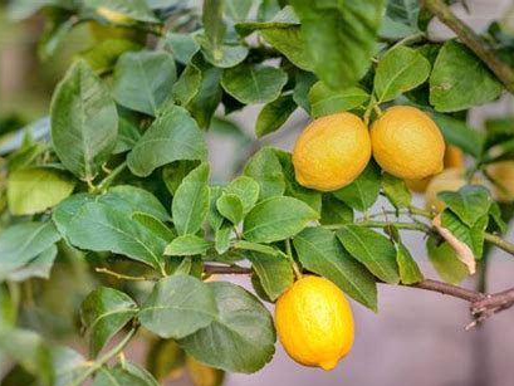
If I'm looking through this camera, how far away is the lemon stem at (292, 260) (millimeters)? about 1126 mm
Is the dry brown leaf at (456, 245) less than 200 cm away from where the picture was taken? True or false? true
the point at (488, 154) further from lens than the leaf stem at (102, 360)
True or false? true
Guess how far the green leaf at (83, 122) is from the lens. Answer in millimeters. about 1211 mm
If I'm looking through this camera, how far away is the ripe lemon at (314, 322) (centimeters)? about 108.7 cm
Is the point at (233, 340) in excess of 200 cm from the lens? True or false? false
